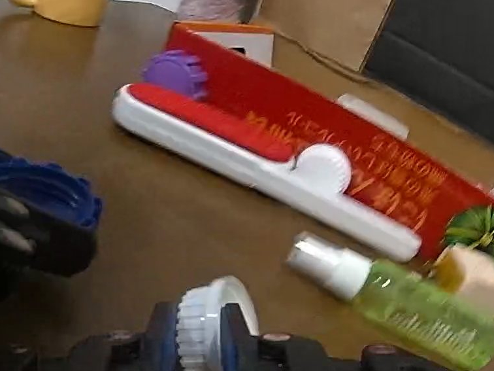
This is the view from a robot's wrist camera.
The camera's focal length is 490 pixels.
Input: Starting at the camera, which would the arm touch after the longer straight move, the white cap @ 340,269 or the purple toothed disc?
Output: The purple toothed disc
Input: Is the claim 'the purple toothed disc is nearer the camera than the white cap @ 340,269' false?
Output: Yes
Input: If the white cap @ 340,269 were exchanged with the purple toothed disc, would the white cap @ 340,269 have to travel leftward in the camera's view?
Output: Yes
Input: Would it be false to say the purple toothed disc is to the left of the white cap @ 340,269 from the camera's view?
Output: No
